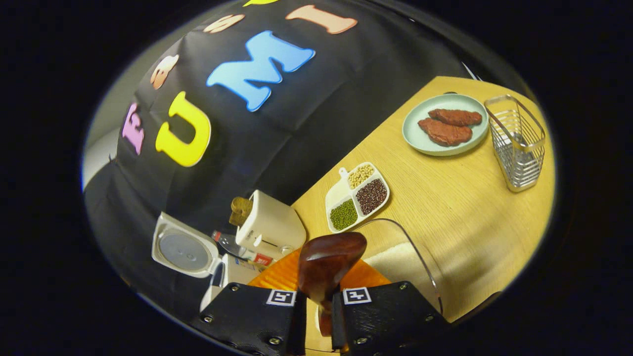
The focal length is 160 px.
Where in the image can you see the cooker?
[183,249]

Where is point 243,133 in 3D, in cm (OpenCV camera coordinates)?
(-27.3, -19.6, 51.9)

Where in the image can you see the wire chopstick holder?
(517, 143)

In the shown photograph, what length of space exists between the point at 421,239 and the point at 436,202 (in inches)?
2.74

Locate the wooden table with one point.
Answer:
(470, 207)

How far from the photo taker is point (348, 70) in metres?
0.433

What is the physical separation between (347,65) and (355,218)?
0.566 metres

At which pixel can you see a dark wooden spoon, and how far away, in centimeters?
(329, 262), 6.4 centimeters

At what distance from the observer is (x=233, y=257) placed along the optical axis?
359 millimetres

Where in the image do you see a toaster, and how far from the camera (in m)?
[269,227], 0.328 m

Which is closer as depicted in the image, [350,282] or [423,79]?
[350,282]

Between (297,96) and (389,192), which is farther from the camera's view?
(297,96)

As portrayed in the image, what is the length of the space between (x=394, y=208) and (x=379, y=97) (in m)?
0.470

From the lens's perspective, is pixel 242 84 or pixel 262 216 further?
pixel 242 84

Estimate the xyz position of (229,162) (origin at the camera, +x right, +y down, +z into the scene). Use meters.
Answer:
(-0.348, -0.081, 0.564)

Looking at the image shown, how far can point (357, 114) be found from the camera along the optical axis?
52.1cm

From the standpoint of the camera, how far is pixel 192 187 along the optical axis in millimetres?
589

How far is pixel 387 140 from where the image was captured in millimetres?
399

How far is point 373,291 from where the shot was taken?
6.2 centimetres

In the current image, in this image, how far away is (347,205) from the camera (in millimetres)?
354

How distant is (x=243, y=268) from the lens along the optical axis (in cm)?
33.2

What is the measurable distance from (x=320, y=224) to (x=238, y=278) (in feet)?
0.876
